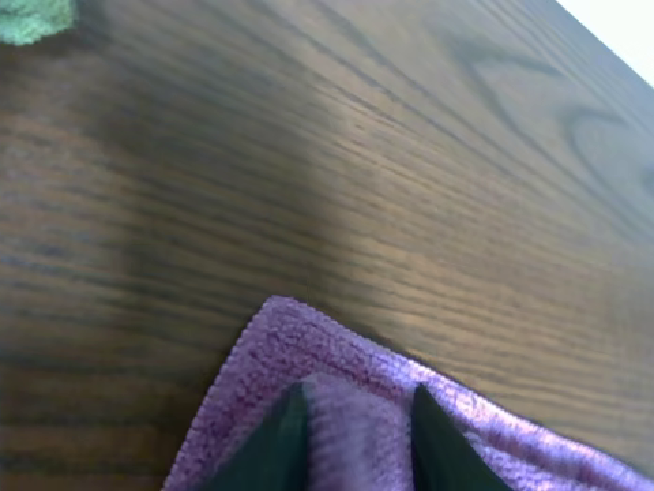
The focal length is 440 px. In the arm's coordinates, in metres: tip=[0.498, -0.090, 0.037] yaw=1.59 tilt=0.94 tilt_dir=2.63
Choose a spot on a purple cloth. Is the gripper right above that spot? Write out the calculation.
Purple cloth: pixel (297, 347)
Going straight down, the gripper lands at: (264, 398)
Gap right in the image ≈ 0.008 m
Gap up in the image ≈ 0.015 m
Image right, in the arm's axes = (cos(yaw), sin(yaw)) = (cos(1.59), sin(1.59)) = (-0.019, 1.000)
Image up, in the arm's axes = (-sin(yaw), cos(yaw)) = (-1.000, -0.019)
Move = gap right × image right + gap up × image up = 0.008 × (-0.019, 1.000) + 0.015 × (-1.000, -0.019) = (-0.015, 0.008) m
New position = tip + move = (0.498, -0.090) + (-0.015, 0.008) = (0.483, -0.082) m
Length of the move = √((-0.015)² + 0.008²) = 0.017 m
Lined up (within 0.02 m)? 0.017 < 0.02, so yes
